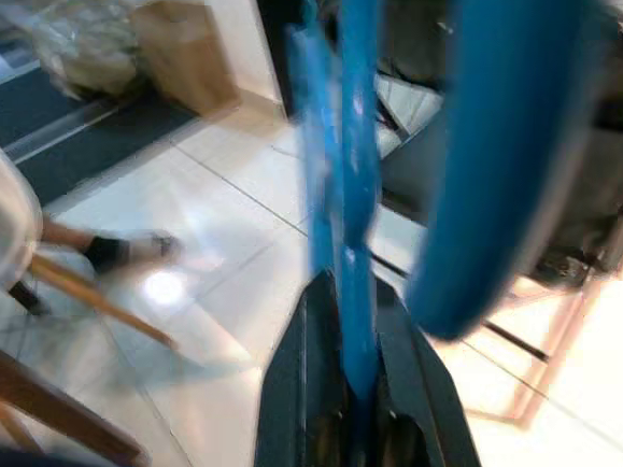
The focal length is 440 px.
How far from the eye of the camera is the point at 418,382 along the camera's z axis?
71mm

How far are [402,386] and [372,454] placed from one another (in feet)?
0.042

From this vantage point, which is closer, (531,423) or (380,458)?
(380,458)

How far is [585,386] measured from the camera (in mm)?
827

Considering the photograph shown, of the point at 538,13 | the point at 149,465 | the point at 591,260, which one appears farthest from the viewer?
the point at 149,465

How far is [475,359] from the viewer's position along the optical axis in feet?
2.959

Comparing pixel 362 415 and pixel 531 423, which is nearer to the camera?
pixel 362 415

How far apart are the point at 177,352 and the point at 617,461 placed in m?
0.923

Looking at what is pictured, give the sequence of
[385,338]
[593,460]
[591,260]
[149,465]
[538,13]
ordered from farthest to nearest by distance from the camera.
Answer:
[149,465], [593,460], [591,260], [385,338], [538,13]

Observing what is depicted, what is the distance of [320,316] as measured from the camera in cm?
8.1

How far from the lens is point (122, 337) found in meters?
1.164

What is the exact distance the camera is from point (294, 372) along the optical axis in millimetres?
72

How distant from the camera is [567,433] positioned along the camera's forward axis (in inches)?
30.95

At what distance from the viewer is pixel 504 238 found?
0.063 m

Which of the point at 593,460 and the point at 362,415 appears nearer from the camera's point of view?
the point at 362,415

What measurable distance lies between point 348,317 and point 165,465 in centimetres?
98.4

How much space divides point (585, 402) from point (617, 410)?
0.048 metres

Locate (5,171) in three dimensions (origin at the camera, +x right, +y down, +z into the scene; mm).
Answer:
(-552, -112, 772)

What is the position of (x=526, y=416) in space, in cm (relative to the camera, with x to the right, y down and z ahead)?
(39.9, 34.0, 81.4)

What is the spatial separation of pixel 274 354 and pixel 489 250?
0.132 ft

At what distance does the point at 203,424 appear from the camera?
0.934 m

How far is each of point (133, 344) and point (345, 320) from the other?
3.915ft

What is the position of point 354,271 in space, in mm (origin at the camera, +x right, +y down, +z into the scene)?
(8, 7, 80)
